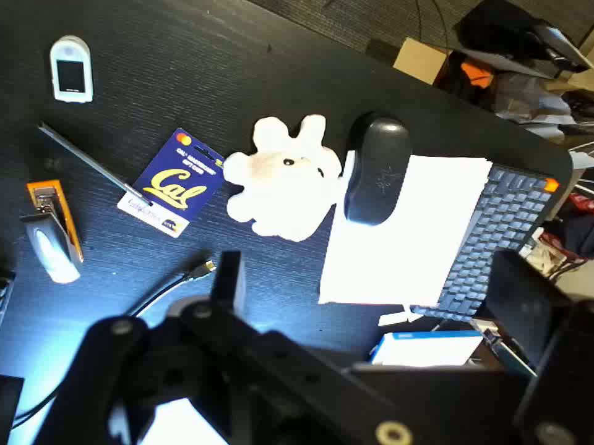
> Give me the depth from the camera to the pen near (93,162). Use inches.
Approx. 21.3 in.
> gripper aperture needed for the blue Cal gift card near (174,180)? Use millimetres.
Approx. 91 mm.
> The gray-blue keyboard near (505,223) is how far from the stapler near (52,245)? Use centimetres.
Approx. 67.1 cm.
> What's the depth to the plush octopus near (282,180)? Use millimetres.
Approx. 538 mm.
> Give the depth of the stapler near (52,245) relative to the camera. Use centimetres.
Approx. 50.4 cm.
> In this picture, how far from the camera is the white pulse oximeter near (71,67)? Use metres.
Approx. 0.468 m.
